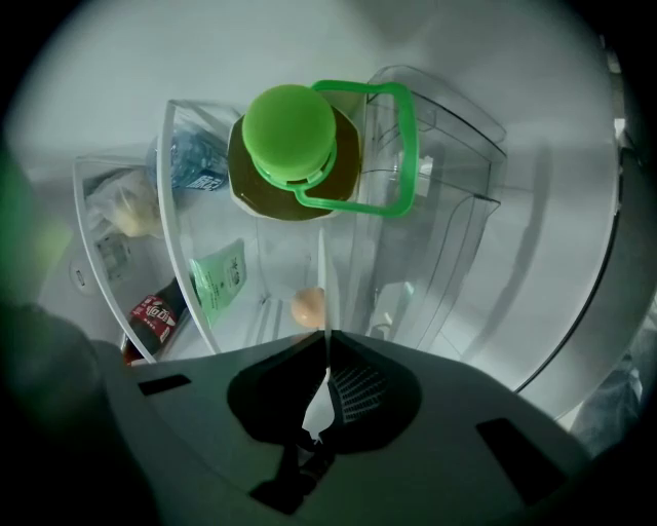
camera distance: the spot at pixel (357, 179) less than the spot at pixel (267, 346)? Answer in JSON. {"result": false}
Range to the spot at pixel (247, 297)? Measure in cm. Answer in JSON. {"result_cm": 44.2}
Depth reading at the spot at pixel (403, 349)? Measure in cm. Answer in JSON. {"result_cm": 7.5}
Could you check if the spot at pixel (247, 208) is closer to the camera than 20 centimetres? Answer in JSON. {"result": true}
